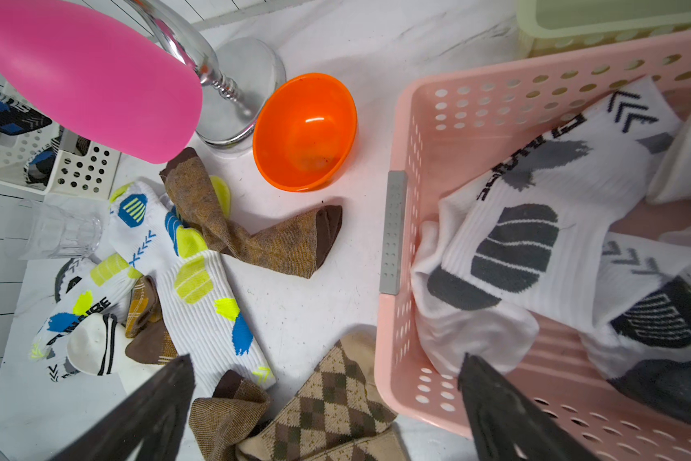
Q: Horizontally, is the gripper on the left of the pale green plastic basket at 579,9?
A: yep
Q: In the displayed image, does the plaid brown sock at 337,412 lie down or up relative to the pale green plastic basket at 579,9?
A: down
Q: Which horizontal direction does the plaid brown sock at 337,412 take toward the pale green plastic basket at 579,9 in this image, right or left?
A: right
Q: right or left: where does the pink basket at 471,115 have to go to get to the plaid brown sock at 337,412?
A: left
Q: Hey, in this wrist-cam shot, is the pink basket at 471,115 down or up from the pale green plastic basket at 579,9?
A: down
